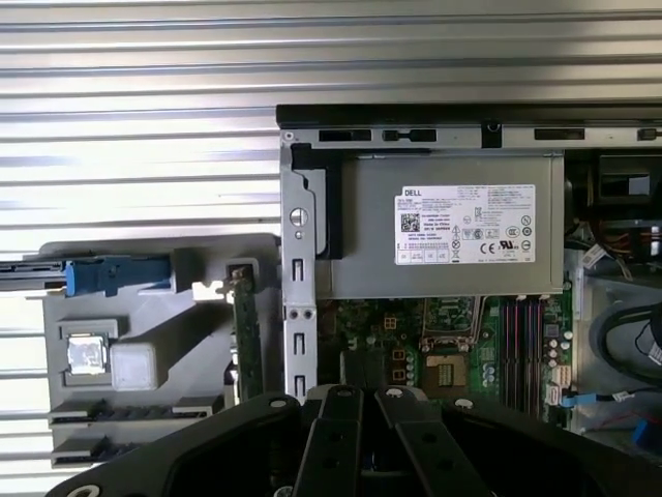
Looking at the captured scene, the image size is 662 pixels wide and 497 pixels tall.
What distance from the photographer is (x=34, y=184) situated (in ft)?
1.229

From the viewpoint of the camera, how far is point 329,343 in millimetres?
365

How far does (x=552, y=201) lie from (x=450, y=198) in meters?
0.057

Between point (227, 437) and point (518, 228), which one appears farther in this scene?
point (518, 228)

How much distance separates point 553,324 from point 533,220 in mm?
185

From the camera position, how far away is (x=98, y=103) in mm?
371

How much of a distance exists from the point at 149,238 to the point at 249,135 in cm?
13.3

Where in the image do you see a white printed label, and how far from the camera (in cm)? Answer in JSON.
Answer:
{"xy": [464, 223], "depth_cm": 22.4}

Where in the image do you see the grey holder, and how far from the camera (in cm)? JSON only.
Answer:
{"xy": [155, 299], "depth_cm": 37.0}

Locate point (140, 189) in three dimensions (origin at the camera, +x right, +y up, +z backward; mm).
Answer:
(-177, 58, -375)

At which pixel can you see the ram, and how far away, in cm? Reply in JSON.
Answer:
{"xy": [245, 332], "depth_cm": 31.5}

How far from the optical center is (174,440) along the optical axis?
0.092m

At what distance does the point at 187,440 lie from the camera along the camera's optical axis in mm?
92

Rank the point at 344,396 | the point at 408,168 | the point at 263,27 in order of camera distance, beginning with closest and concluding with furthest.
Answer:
the point at 344,396 → the point at 408,168 → the point at 263,27

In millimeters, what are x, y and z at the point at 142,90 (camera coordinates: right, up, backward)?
(-173, 149, -370)

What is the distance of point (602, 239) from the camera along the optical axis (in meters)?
0.334

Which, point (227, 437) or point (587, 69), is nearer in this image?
point (227, 437)

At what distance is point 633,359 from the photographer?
385 mm

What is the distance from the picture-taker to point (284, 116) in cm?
20.7

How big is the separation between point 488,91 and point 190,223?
0.980ft
